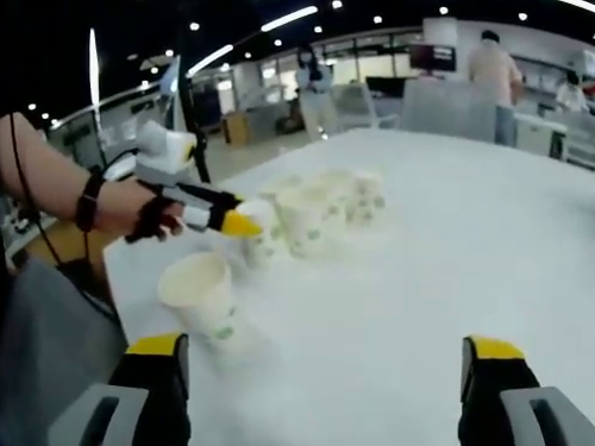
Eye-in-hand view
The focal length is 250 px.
Is the distance from the camera to pixel x=358, y=366 smaller than the distance from the camera to pixel x=138, y=174?
Answer:
Yes.
What is the distance between pixel x=138, y=174 and pixel x=174, y=340, measured point to point?
Answer:
252 mm.
How far is pixel x=113, y=309 from me, looking through this camera?
Answer:
308 mm.
Which one is more in the foreground, pixel x=329, y=54 or pixel x=174, y=340?
Answer:
Pixel x=174, y=340.
Measure pixel x=358, y=366 to pixel x=334, y=370, straight line.
Answer:
22 mm.
I'm checking: pixel x=334, y=370 further than 370 mm from the camera?
Answer:
No.
